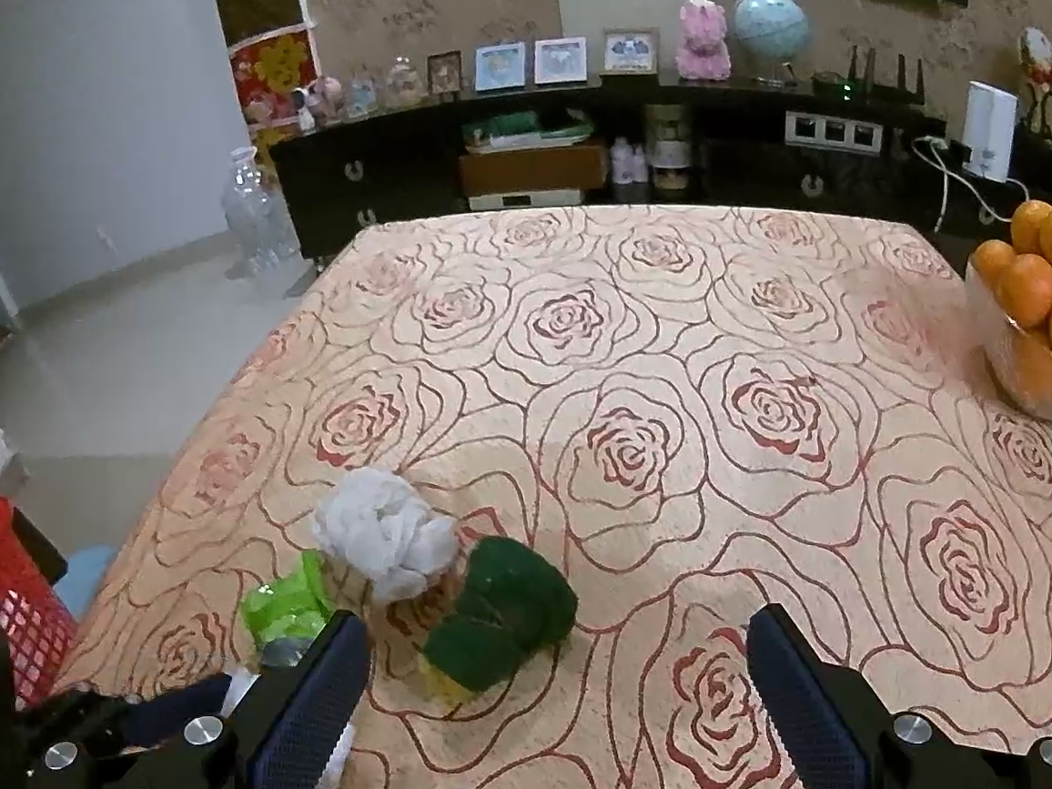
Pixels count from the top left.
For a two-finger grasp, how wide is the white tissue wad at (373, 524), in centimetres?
4.1 cm.
